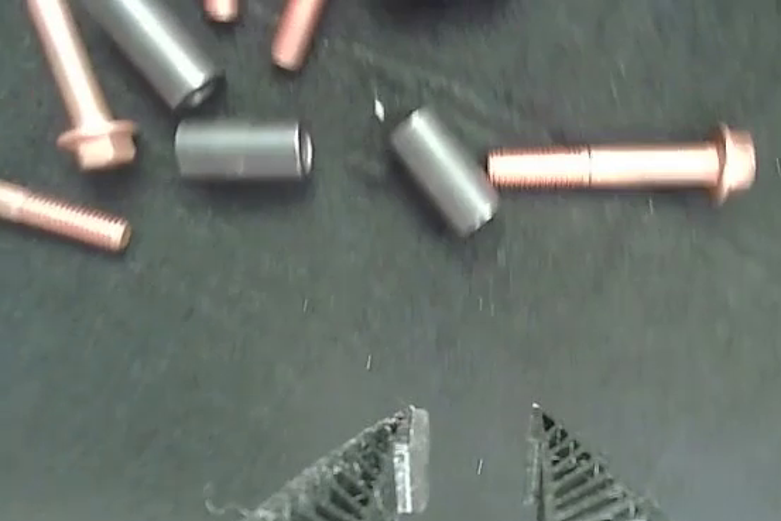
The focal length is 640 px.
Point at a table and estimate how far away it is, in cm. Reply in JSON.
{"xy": [708, 353], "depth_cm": 21.3}
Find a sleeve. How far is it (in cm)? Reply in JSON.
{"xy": [441, 170], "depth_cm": 18.5}
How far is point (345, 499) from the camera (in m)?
0.102
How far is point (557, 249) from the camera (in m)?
0.203
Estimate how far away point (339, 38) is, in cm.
18.5
